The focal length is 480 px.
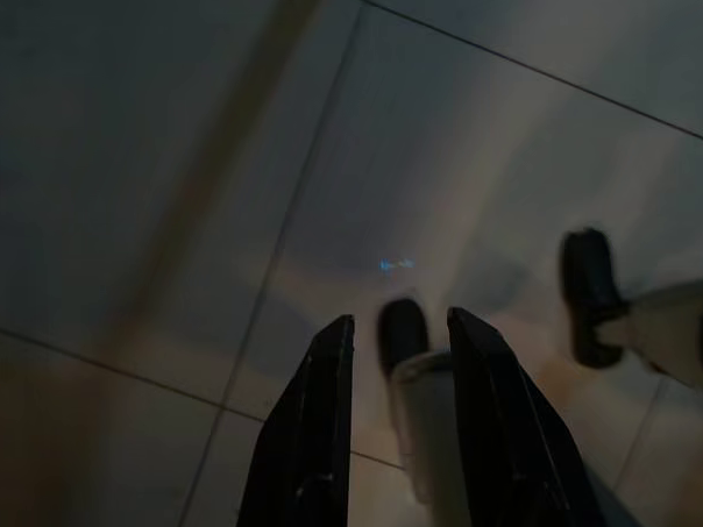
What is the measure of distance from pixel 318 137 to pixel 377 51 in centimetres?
14.2

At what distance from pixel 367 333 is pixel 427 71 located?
369 millimetres

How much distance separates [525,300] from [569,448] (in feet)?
2.04

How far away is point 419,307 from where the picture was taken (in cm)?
65.7

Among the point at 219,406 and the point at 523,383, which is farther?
the point at 219,406

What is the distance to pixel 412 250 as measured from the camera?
0.65 meters

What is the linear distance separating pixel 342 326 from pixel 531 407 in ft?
0.14

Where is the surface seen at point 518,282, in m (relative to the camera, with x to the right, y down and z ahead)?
(0.233, 0.026, 0.658)

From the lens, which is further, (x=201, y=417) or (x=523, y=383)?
(x=201, y=417)

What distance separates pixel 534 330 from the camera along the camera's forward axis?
660 millimetres

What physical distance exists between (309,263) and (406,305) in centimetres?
14.7

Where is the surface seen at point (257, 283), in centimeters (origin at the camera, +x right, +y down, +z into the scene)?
(-13.0, 2.7, 65.9)

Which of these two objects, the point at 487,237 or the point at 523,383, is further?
the point at 487,237

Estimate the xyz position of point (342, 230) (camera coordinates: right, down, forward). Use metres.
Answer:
(-0.013, -0.045, 0.652)

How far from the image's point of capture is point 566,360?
2.175 ft

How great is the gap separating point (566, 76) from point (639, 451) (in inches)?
22.08

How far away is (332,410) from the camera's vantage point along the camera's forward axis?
79mm

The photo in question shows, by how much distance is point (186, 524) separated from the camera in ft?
2.25

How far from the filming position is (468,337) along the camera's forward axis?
0.10 m

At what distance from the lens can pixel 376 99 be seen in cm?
64.5

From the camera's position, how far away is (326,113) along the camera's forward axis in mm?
645
